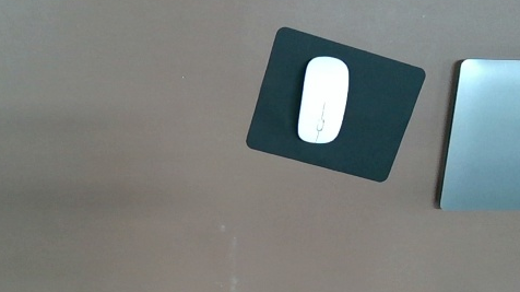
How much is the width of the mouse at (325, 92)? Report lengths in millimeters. It's about 58mm across.
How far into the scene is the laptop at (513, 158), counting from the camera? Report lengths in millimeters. Somewhere near 589mm.
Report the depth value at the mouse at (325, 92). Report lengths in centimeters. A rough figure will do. It's roughly 54cm from the lens.
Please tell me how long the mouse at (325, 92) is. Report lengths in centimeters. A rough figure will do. around 11cm
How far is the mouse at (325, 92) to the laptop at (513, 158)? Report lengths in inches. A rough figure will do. Around 12in.
